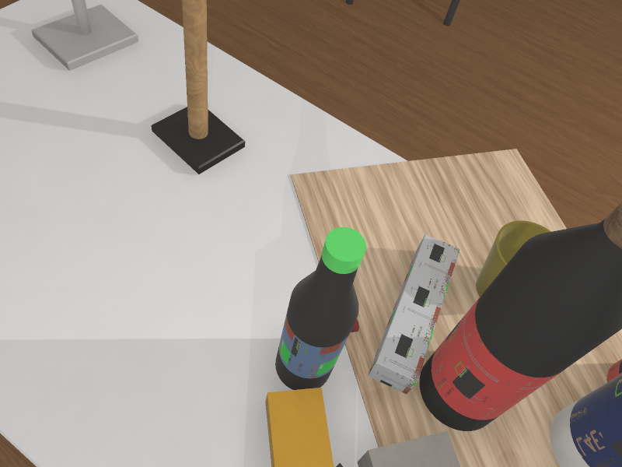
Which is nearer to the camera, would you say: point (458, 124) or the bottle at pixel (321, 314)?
bottle at pixel (321, 314)
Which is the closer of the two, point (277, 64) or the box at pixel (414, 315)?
box at pixel (414, 315)
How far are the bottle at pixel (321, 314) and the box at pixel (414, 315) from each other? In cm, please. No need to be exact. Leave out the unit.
18
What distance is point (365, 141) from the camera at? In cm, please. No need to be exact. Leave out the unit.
79
